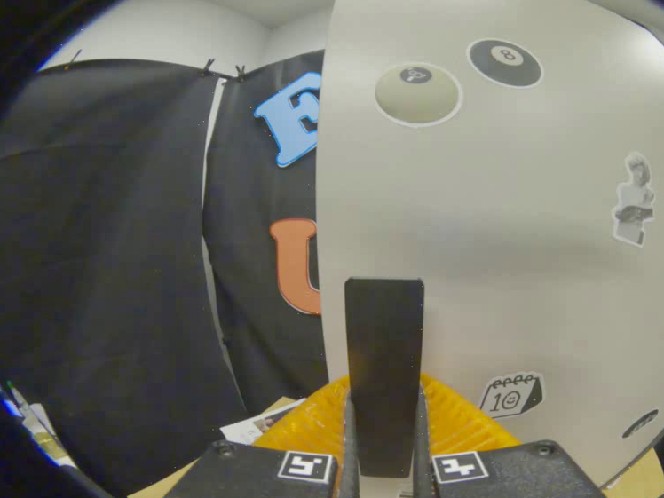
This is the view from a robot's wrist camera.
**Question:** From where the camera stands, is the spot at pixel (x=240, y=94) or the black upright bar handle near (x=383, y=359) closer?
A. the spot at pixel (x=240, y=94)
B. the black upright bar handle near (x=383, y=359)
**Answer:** B.

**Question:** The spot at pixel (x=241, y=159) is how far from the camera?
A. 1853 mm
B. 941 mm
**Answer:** B.

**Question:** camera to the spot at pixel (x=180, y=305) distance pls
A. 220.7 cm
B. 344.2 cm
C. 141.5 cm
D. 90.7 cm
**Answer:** D.

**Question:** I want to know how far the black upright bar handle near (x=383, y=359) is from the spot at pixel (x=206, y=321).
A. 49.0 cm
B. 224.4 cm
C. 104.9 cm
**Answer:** C.

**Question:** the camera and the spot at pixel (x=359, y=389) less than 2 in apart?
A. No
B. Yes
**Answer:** A.

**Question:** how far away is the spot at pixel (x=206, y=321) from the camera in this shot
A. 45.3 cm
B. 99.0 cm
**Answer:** B.

